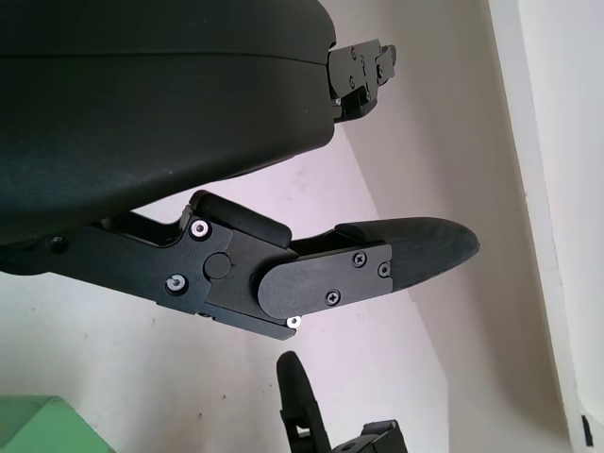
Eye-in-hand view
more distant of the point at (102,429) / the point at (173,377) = point at (173,377)
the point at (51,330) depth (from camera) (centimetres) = 18
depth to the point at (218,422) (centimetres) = 26
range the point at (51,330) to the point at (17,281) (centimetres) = 3
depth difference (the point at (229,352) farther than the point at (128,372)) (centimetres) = 8
